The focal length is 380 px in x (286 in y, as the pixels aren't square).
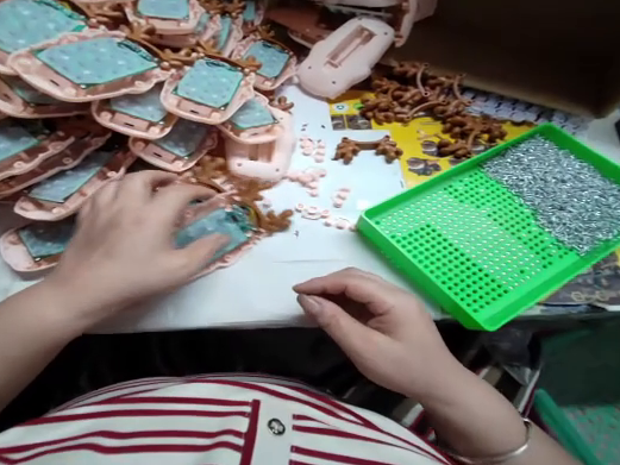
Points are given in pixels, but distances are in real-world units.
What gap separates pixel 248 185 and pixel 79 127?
0.15m

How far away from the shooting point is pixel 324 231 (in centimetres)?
35.0

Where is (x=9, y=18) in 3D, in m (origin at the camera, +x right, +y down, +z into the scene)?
(-0.213, -0.202, 0.243)

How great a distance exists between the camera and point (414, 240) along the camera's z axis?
0.34 meters

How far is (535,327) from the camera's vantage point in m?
0.46

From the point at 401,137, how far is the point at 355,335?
28.6 cm

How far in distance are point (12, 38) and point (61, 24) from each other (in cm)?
4.4

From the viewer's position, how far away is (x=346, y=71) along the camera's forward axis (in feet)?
1.32

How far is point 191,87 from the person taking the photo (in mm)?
297

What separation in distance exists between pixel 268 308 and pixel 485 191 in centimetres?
24.7

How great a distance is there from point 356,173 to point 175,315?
9.41 inches

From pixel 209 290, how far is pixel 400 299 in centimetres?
15.2

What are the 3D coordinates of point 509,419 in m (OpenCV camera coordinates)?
(0.119, 0.147, 0.254)

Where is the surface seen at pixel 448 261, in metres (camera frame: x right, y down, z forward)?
(0.116, 0.031, 0.338)

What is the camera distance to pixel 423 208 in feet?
1.18

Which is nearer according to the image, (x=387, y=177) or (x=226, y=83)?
(x=226, y=83)

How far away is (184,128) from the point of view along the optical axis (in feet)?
1.07

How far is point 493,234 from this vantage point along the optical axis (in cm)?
35.4

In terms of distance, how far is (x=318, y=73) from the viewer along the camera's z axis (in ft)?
1.33
